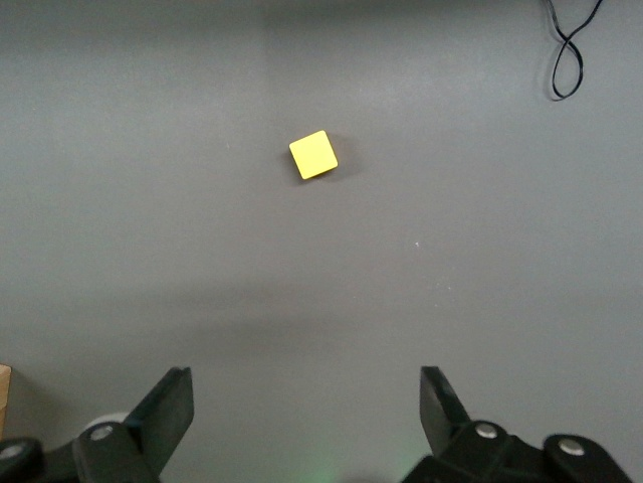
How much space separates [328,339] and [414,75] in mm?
406

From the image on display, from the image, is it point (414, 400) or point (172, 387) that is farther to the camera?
point (414, 400)

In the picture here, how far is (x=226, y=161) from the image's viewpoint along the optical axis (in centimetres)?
55.9

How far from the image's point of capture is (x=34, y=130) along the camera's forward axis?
0.560 m

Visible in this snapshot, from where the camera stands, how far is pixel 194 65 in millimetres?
533

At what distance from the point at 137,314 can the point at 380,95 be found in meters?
0.497

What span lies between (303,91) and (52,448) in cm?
73.6

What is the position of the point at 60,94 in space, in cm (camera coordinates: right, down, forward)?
(-37.4, -21.2, 54.7)

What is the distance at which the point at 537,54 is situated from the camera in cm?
51.4

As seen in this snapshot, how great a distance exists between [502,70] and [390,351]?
436 mm

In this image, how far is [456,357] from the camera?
0.612 meters

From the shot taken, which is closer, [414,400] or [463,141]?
[463,141]

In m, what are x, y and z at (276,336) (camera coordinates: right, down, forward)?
(-0.075, 0.148, 0.615)

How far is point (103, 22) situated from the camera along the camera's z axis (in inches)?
20.67

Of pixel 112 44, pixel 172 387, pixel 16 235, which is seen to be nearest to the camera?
pixel 172 387

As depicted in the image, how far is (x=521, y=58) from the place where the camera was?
51.6 centimetres

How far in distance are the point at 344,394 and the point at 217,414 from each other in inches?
8.49

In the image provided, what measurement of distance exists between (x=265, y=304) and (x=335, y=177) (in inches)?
8.71

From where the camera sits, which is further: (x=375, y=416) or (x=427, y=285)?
(x=375, y=416)

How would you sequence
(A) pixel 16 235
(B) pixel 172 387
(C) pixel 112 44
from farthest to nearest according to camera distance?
(A) pixel 16 235
(C) pixel 112 44
(B) pixel 172 387

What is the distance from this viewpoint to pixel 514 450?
10.0cm

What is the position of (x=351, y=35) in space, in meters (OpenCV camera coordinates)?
(0.036, -0.277, 0.518)

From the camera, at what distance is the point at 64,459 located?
0.335 ft
